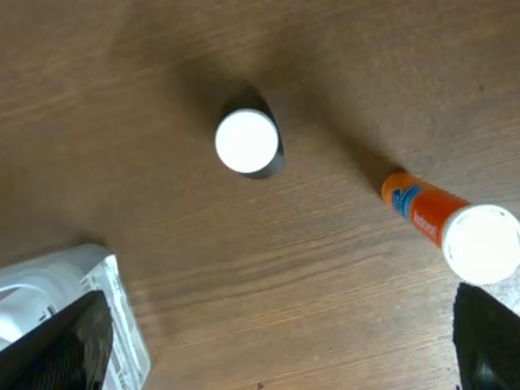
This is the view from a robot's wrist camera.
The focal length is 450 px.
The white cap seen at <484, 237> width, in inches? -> 1.4 inches
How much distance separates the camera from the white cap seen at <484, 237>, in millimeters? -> 193 millimeters
